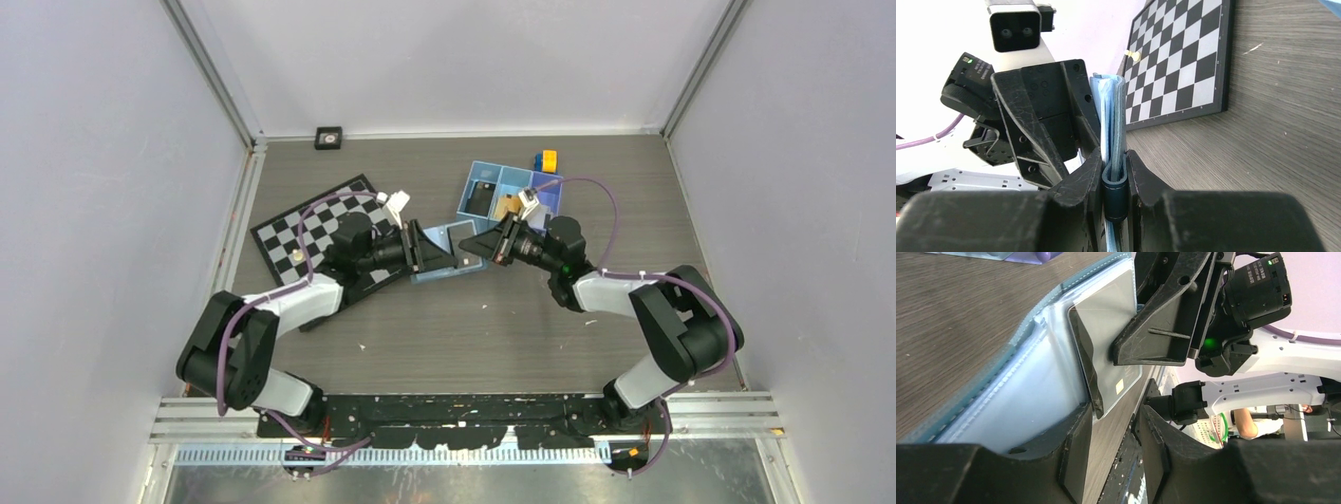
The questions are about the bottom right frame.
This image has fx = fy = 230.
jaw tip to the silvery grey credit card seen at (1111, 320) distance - 55mm.
